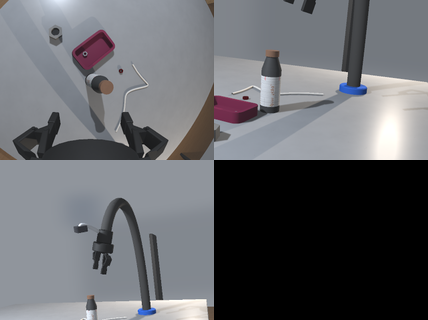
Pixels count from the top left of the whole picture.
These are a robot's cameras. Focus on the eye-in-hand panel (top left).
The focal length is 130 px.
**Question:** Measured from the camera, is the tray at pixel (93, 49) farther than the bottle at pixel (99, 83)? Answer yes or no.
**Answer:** yes

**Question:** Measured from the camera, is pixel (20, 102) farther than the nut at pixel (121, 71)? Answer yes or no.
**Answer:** no

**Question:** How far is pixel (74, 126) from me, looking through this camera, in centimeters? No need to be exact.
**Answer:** approximately 39 centimeters

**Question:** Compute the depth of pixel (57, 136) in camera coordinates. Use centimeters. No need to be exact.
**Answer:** approximately 37 centimeters

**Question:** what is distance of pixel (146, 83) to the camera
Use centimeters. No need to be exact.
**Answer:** approximately 47 centimeters

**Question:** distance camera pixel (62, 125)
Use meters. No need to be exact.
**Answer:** approximately 0.38 meters

